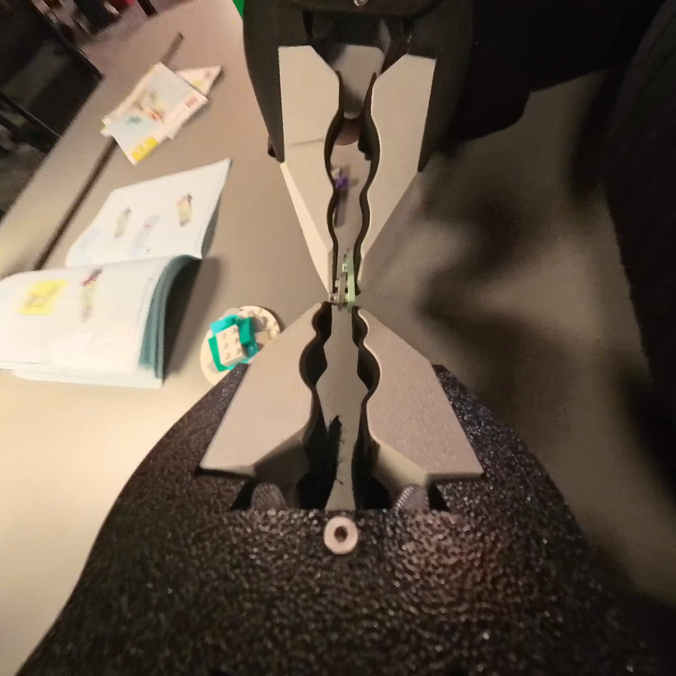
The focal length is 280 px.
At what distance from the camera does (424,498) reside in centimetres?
5.8

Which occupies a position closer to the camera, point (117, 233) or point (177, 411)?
point (177, 411)

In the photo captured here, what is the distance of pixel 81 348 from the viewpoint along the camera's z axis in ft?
0.697

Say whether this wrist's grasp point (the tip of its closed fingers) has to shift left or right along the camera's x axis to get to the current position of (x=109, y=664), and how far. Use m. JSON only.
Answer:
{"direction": "left", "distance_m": 0.030}

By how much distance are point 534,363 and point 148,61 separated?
28.86 inches

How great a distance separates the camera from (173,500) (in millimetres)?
58

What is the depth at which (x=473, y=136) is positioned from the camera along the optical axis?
216 mm

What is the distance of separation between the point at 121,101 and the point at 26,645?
0.655 m

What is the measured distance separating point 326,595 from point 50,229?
52.4 centimetres

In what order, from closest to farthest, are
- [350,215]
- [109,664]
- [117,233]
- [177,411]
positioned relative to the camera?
[109,664]
[177,411]
[350,215]
[117,233]

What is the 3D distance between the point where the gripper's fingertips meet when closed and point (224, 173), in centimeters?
24.3

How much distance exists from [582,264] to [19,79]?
2.341 metres

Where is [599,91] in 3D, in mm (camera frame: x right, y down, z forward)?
(183, -172, 199)

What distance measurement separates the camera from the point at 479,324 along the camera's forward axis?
6.47 inches

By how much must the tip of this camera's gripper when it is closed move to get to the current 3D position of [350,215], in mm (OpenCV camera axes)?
(10, -82, 73)

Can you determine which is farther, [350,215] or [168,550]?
[350,215]

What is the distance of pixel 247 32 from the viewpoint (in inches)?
4.44

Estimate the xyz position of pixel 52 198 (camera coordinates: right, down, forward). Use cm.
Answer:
(-40.1, -19.7, 39.9)

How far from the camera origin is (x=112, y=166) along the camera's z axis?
0.381 metres

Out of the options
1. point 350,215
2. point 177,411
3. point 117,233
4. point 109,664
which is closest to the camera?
point 109,664

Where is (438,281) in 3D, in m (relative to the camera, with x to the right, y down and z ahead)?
(0.064, -0.036, 0.182)

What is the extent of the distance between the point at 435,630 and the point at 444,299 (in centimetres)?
16.1

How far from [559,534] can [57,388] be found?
1.147 feet

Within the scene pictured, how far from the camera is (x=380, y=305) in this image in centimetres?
18.9

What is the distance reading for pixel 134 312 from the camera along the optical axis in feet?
0.688

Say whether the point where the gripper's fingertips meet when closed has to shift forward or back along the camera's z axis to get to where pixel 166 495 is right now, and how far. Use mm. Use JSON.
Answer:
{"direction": "back", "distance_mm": 93}

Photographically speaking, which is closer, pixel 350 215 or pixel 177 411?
pixel 177 411
